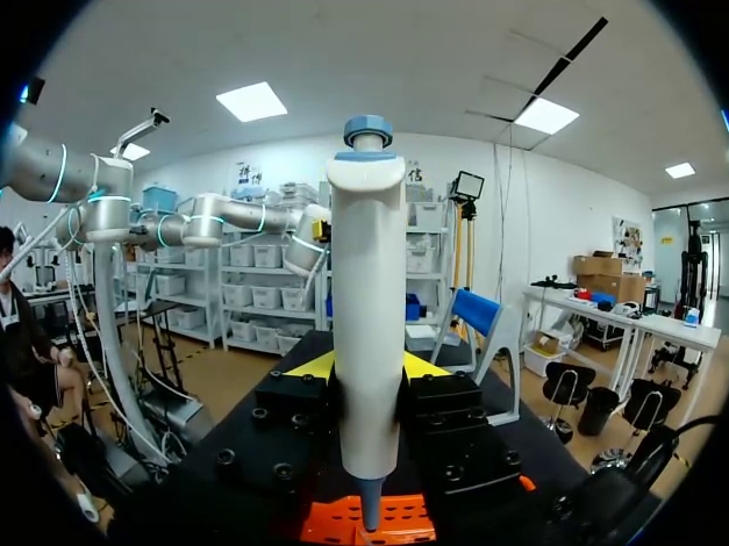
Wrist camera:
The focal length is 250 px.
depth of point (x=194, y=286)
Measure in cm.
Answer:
285.9
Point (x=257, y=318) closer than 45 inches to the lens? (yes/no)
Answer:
no
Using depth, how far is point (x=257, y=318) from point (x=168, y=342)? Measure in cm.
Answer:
131.1
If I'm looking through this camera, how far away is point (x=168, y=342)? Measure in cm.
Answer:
135.4
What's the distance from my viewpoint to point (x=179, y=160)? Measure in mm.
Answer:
2863
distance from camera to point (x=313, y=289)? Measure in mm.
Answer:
2403
